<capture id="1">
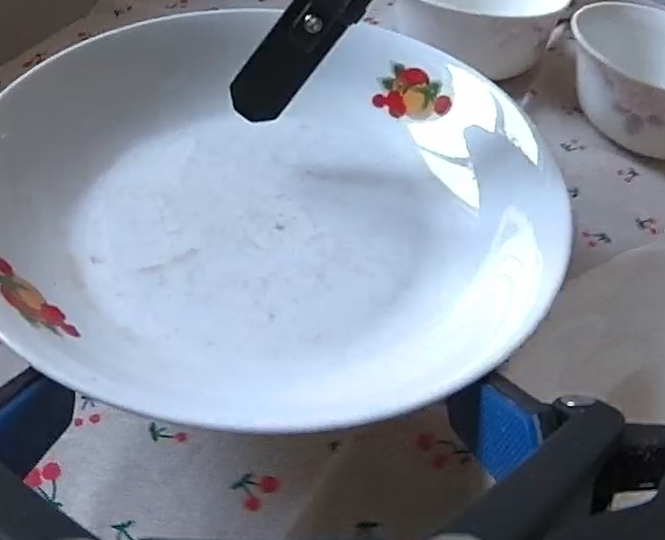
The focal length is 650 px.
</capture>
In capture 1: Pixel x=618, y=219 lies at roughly 27.9cm from the camera.
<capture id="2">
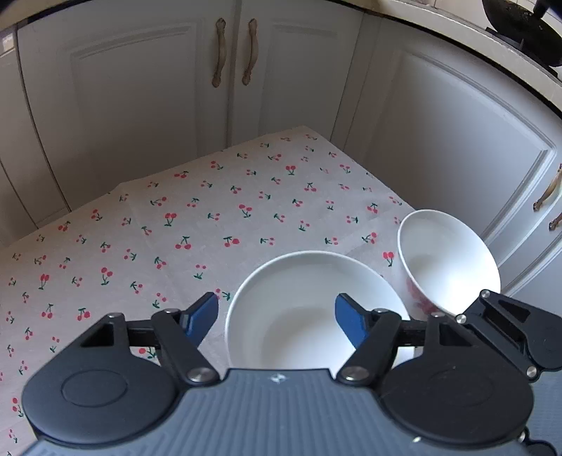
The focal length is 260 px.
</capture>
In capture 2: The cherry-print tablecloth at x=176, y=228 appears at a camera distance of 22.6cm.
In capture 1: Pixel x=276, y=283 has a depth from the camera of 17.0cm.
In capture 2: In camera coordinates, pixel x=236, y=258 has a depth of 21.5cm.
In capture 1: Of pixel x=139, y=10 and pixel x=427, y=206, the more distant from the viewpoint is pixel x=139, y=10.
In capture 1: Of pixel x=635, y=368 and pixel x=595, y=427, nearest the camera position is pixel x=595, y=427.
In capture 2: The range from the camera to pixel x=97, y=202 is 23.2cm.
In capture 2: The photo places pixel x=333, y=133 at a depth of 77.4cm.
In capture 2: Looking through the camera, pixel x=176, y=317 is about 9.8cm away.
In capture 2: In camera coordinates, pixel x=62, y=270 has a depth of 17.8cm.
